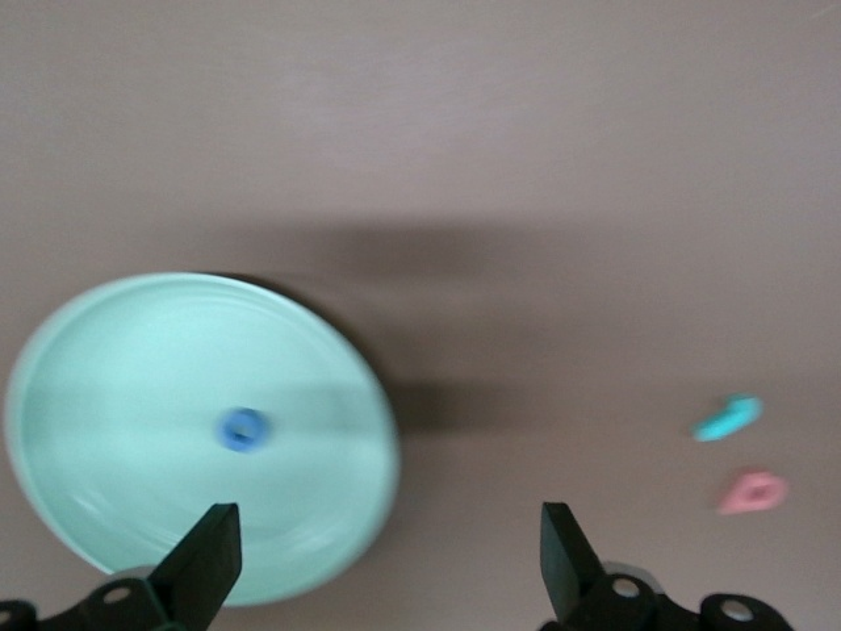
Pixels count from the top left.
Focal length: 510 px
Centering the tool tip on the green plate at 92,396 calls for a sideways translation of 17.3 cm to the left.
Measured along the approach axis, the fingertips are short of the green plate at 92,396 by 11.5 cm.
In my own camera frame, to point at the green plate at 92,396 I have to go up.
